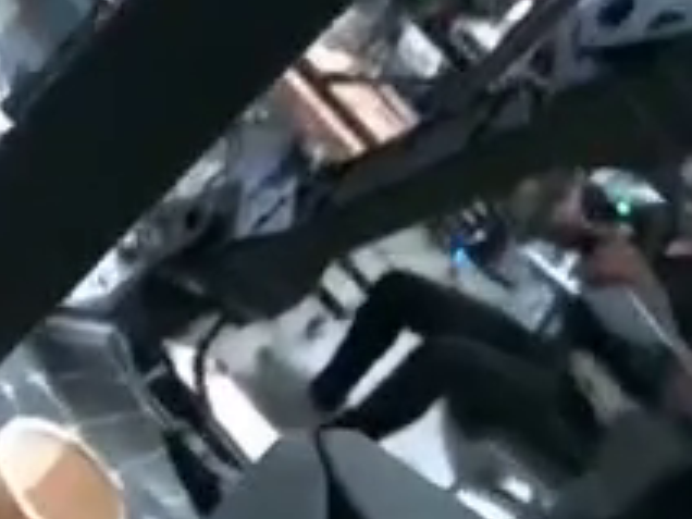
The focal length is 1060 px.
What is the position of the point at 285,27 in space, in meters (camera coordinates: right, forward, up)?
(-0.006, 0.094, 0.020)

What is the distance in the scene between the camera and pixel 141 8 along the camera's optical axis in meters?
0.094

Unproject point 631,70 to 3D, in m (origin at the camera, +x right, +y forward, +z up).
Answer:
(0.124, 0.491, 0.083)

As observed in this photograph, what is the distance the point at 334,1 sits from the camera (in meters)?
0.093

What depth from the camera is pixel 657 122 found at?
498 millimetres

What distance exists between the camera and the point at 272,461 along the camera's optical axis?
98mm

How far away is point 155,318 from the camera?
2.174 ft

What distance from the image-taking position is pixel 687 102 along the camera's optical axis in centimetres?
48.8

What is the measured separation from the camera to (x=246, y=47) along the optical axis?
0.095m

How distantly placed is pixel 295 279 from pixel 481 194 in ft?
0.415

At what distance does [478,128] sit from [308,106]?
154.4 centimetres

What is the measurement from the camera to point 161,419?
26.29 inches

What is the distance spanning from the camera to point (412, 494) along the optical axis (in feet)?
0.297

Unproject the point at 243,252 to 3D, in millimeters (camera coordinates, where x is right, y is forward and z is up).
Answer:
(-63, 628, 4)
